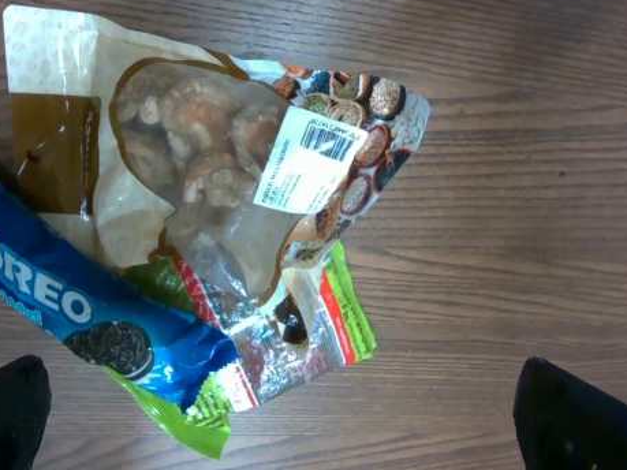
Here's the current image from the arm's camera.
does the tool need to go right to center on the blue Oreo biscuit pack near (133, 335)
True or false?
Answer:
False.
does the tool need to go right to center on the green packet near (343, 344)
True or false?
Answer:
True.
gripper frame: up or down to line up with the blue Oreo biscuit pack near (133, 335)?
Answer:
Down.
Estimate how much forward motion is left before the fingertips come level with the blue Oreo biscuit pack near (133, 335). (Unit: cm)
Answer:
Approx. 11.0 cm.
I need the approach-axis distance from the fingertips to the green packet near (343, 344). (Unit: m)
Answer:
Approx. 0.166 m.
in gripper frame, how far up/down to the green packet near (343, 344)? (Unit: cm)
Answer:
13.4 cm down.
